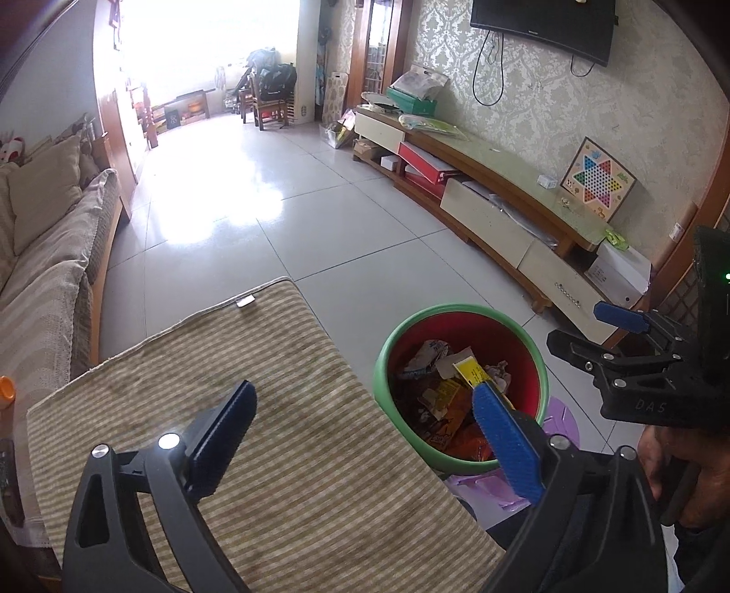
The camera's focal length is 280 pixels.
> Which one is less deep in the scene, point <422, 496> or point <517, 471>?
Point <517, 471>.
> Taking depth into account, what's the distance between point <504, 415> and point <517, 471>?
0.9 inches.
> Could you figure out which of point <335, 543> and point <504, 415> is farther away?
Point <335, 543>.
> How far does point <343, 527> sit from point <335, 543>?
0.7 inches.
